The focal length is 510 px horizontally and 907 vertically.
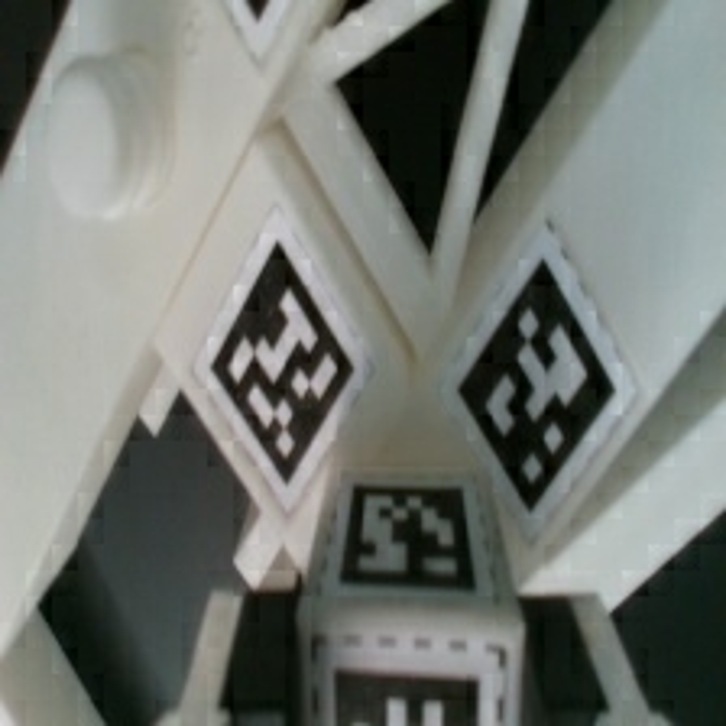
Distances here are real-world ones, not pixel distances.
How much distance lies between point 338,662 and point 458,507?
0.024 m

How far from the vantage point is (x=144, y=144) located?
3.40 inches

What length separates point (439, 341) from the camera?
0.102m

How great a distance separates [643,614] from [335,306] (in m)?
0.173

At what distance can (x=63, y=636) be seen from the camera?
0.786 feet

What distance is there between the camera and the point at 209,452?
8.42 inches

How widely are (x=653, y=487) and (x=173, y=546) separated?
0.188 m

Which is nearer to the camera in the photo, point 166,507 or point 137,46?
point 137,46

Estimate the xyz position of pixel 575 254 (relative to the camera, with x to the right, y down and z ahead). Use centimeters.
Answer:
(3.7, -1.0, 9.2)

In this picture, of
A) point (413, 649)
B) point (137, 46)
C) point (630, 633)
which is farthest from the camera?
point (630, 633)

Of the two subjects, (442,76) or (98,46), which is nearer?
(98,46)

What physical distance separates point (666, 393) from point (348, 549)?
0.501 ft

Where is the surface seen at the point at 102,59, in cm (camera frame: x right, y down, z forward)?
(-4.3, -2.7, 8.4)

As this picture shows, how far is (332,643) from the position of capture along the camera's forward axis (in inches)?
2.65

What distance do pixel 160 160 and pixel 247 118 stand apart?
0.016 m

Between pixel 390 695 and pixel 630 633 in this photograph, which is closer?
pixel 390 695

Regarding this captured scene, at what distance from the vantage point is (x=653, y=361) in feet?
0.307

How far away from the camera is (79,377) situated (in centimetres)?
10.5

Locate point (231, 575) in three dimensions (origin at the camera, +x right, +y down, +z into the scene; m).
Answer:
(-0.060, 0.054, 0.224)

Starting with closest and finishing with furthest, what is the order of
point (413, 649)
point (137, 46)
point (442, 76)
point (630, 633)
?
point (413, 649)
point (137, 46)
point (442, 76)
point (630, 633)

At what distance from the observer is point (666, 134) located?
87 mm

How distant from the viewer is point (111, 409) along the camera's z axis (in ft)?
0.348

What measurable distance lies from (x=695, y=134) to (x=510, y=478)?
0.046 metres
